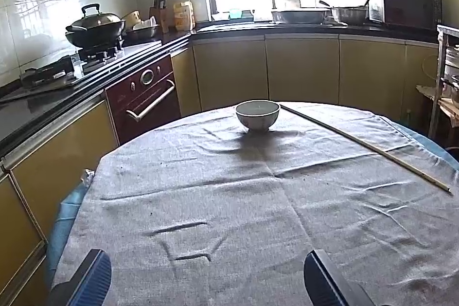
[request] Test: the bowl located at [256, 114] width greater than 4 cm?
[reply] Yes.
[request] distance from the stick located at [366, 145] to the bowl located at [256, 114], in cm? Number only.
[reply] 29.0
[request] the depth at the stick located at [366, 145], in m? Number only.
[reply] 0.618
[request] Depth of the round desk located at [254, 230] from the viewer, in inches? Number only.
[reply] 17.7
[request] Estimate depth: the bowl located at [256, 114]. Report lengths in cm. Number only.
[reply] 75.4
